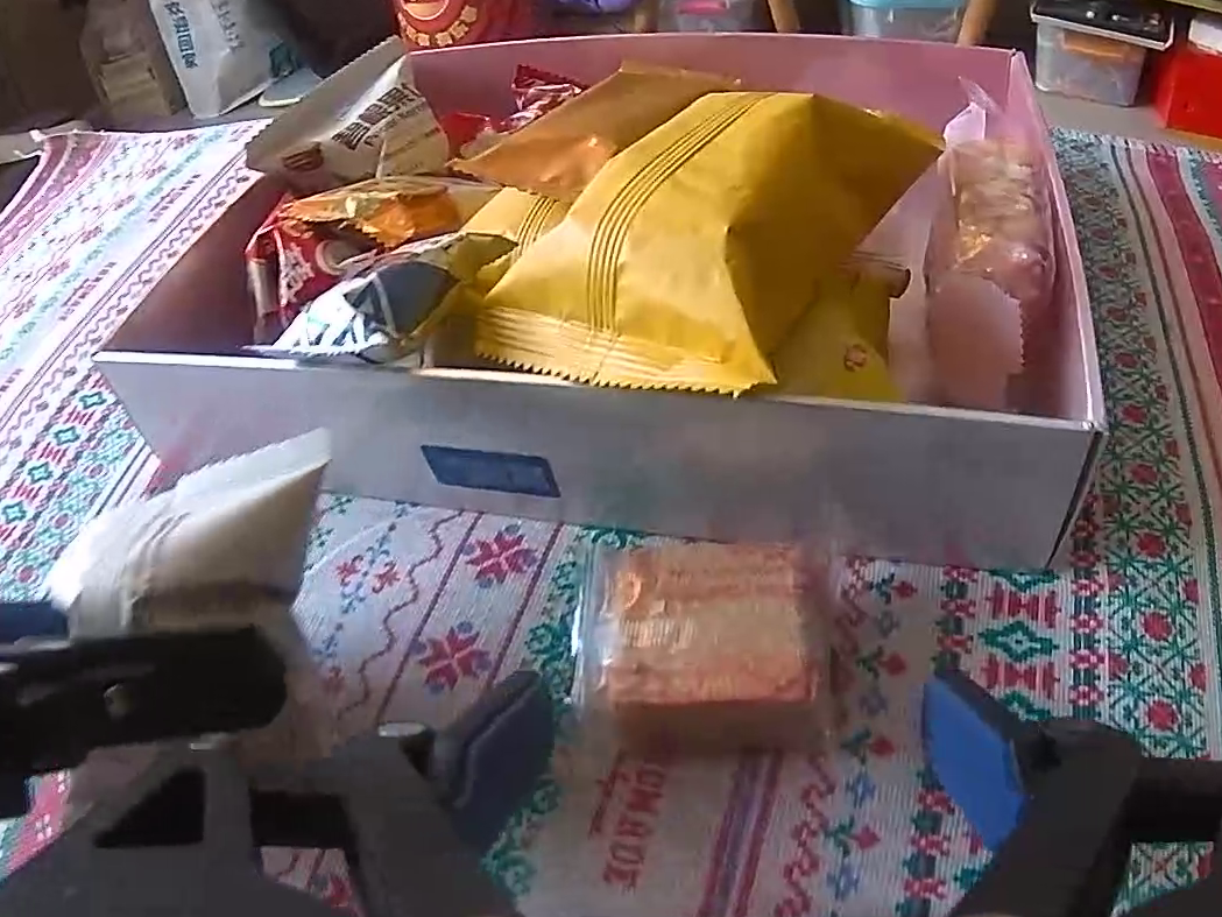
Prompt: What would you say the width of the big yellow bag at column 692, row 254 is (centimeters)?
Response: 5.0 centimeters

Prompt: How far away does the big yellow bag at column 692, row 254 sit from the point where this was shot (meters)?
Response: 0.153 meters

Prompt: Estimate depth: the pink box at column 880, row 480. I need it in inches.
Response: 6.6 inches

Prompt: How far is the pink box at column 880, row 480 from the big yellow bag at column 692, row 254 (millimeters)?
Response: 57 millimeters

